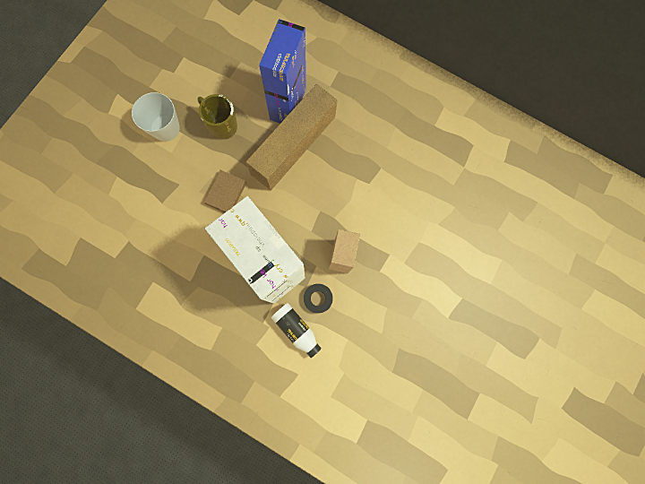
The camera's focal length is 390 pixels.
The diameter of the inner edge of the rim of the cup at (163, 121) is 0.088 m.
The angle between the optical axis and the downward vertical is 11°.
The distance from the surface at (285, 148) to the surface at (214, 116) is 0.213 m.
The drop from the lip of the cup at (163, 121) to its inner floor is 0.072 m.
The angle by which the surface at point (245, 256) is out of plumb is 90°.
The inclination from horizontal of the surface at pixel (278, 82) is 90°.
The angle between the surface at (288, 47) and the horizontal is 0°.
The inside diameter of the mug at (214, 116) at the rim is 0.064 m.
